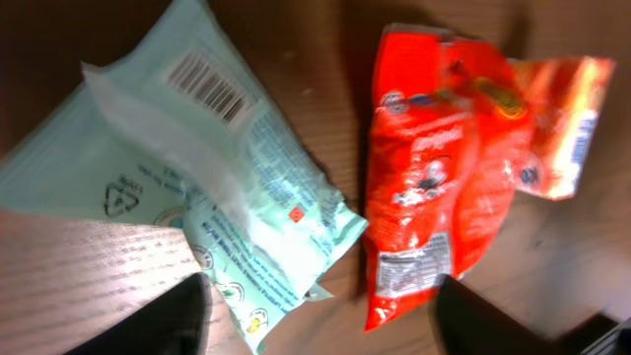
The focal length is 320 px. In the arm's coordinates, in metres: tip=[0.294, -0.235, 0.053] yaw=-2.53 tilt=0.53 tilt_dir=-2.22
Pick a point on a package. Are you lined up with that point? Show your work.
Package: at (452, 128)
Where the gripper would land: (271, 240)
Gap right in the picture: about 0.075 m
Gap up in the picture: about 0.041 m
Picture right, in the arm's axes = (cos(yaw), sin(yaw)) = (cos(-2.53), sin(-2.53)) = (-0.819, -0.574)
Picture up, in the arm's axes = (-sin(yaw), cos(yaw)) = (0.574, -0.819)
Move = gap right * picture right + gap up * picture up = 0.075 * (-0.819, -0.574) + 0.041 * (0.574, -0.819) = (-0.038, -0.077) m
New position = tip + move = (0.294, -0.235) + (-0.038, -0.077) = (0.256, -0.312) m
Length of the move = sqrt((-0.038)^2 + (-0.077)^2) = 0.086 m
Lined up (within 0.02 m)? 0.086 >= 0.02, so no
